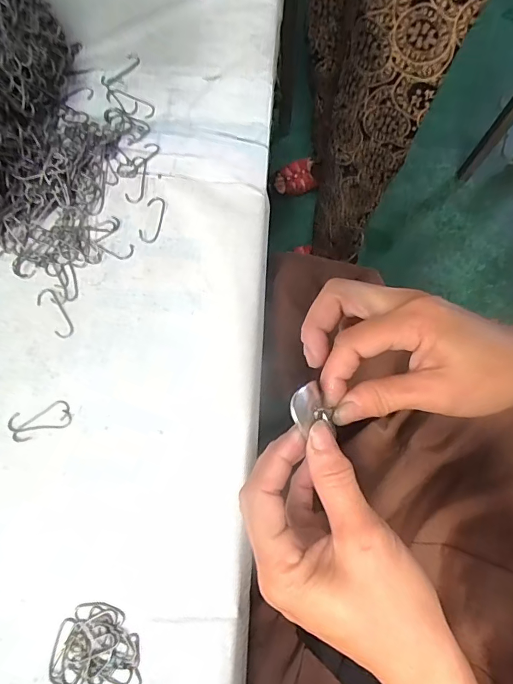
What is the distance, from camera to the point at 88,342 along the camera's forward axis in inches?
13.04

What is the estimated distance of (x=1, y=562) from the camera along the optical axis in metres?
0.291

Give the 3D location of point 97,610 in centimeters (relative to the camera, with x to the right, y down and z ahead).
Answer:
(-10.5, 17.8, 28.6)

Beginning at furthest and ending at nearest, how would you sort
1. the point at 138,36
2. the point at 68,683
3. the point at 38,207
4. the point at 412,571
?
the point at 138,36 > the point at 38,207 > the point at 68,683 > the point at 412,571

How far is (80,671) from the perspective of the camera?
277mm

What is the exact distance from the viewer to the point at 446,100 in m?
1.312

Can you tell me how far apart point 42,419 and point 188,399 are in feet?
0.352

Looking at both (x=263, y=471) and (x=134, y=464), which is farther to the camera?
(x=134, y=464)

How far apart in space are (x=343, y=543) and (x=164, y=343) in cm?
19.7

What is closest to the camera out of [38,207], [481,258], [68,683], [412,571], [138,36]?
[412,571]

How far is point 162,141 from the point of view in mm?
376

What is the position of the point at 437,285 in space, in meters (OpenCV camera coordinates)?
(0.509, -0.159, 1.215)

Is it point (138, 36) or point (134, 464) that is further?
point (138, 36)

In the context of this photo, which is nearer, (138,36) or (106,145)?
(106,145)

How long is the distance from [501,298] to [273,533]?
121.6 centimetres

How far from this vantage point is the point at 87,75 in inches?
15.52

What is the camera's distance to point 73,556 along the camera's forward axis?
29.5 cm

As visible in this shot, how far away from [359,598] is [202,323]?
21.3 cm

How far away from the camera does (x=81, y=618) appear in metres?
0.284

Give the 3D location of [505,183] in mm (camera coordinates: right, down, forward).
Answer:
(740, -472, 1285)

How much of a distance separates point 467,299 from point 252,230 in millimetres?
1006

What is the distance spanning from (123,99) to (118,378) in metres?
0.253

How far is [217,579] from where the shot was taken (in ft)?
0.960
